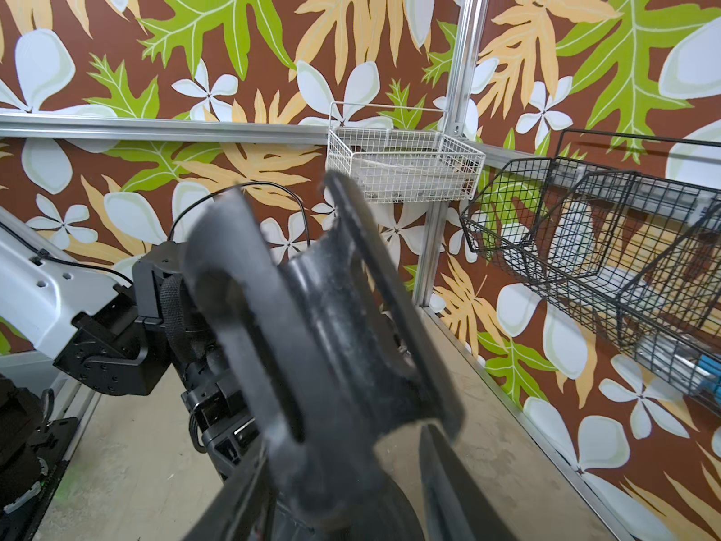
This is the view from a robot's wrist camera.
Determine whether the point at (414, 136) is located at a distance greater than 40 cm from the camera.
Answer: yes
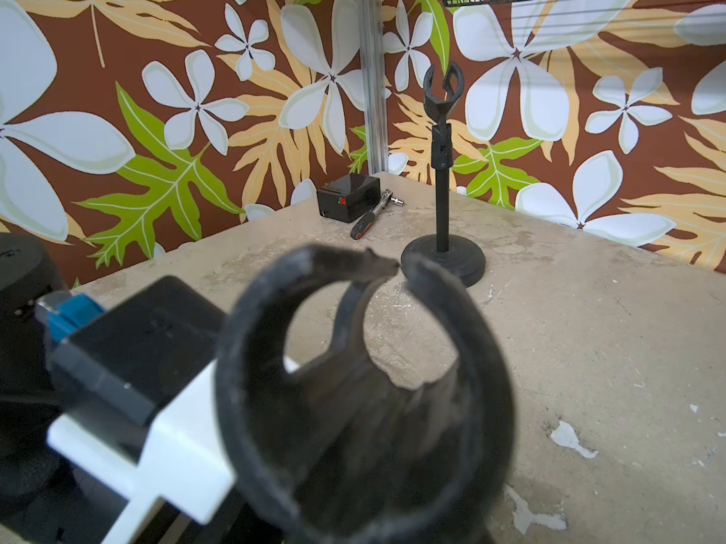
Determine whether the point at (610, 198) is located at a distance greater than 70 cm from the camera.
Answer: no
